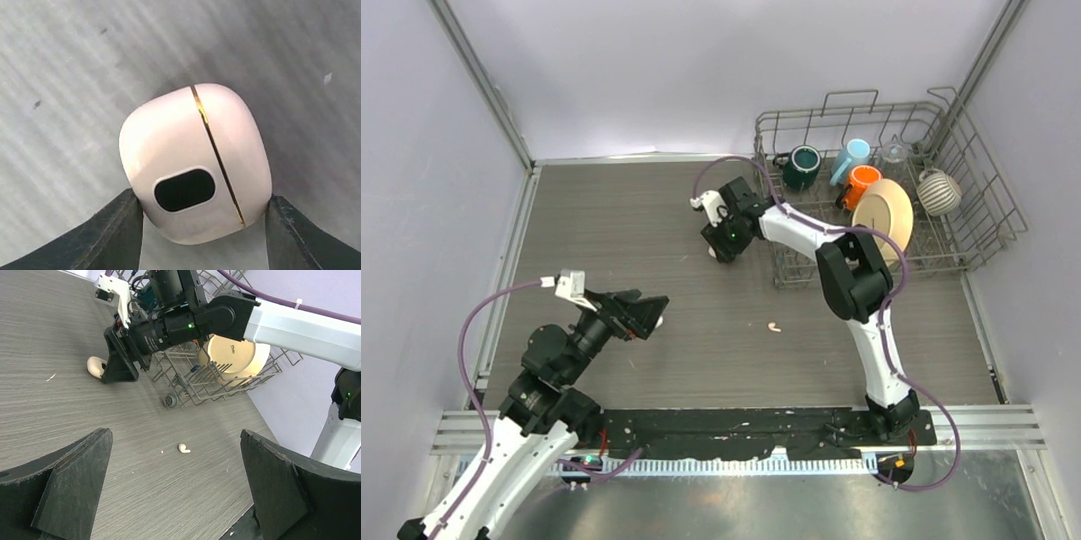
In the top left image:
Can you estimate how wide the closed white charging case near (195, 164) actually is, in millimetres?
Around 43mm.
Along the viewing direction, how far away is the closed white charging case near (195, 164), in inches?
Around 4.9in.
